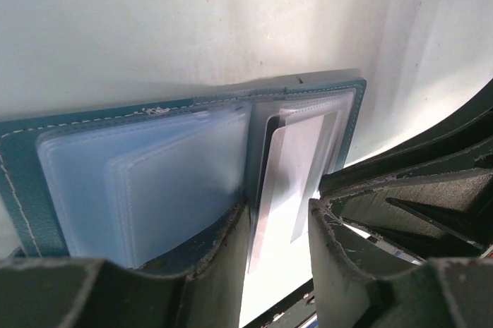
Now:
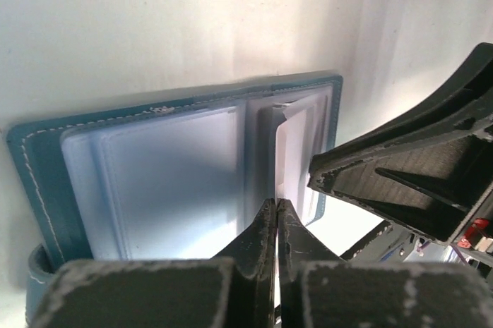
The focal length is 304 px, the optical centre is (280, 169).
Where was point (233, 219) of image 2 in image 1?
hidden
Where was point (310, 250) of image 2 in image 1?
on the gripper
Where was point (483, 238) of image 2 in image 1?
out of view
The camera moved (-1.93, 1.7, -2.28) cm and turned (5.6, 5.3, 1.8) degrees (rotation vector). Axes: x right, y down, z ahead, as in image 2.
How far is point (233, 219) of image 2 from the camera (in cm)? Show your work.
Same point in image 1: hidden, so can't triangulate
Depth by eye ≈ 15.9 cm
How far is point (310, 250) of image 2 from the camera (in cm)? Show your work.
Same point in image 1: it moves with the camera, so can't triangulate
Depth by eye ≈ 8.4 cm
